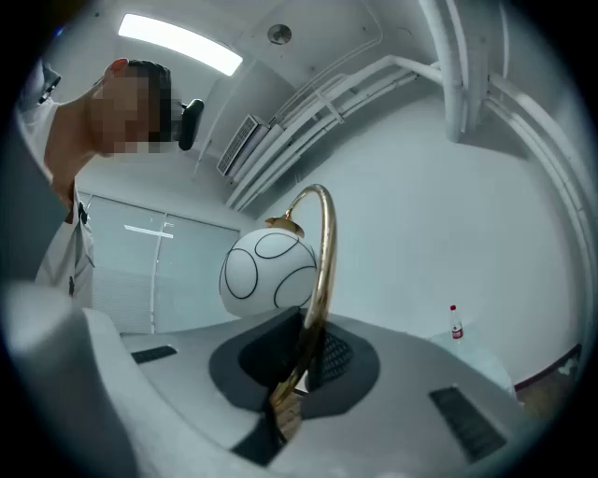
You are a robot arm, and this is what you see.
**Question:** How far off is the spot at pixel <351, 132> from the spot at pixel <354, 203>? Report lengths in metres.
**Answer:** 0.97

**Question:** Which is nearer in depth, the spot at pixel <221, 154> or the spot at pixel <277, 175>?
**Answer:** spot at pixel <277, 175>

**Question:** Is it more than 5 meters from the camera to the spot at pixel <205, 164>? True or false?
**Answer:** false

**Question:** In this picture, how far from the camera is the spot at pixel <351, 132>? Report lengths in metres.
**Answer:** 1.39

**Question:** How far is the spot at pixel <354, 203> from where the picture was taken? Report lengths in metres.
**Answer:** 1.25

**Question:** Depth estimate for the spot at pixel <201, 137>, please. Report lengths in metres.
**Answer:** 1.75

